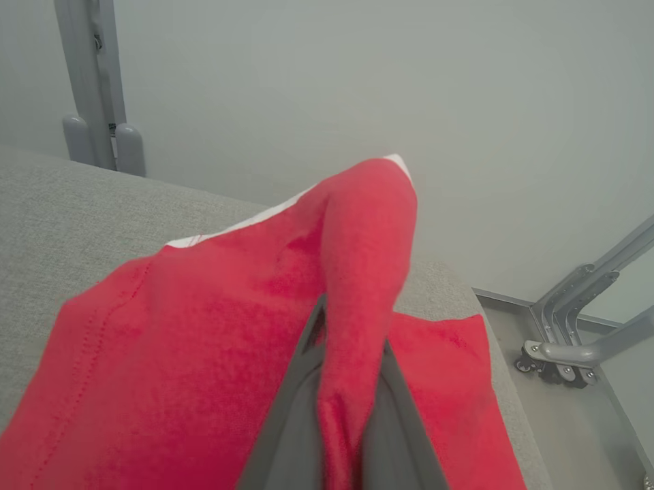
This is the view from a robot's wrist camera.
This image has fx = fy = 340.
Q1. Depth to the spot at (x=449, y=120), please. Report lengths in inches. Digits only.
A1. 20

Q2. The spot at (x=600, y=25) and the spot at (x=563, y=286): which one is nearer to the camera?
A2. spot at (x=600, y=25)

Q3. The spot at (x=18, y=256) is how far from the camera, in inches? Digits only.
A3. 9

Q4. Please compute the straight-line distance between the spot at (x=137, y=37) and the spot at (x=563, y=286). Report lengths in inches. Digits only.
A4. 34

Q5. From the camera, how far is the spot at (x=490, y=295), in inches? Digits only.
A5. 29

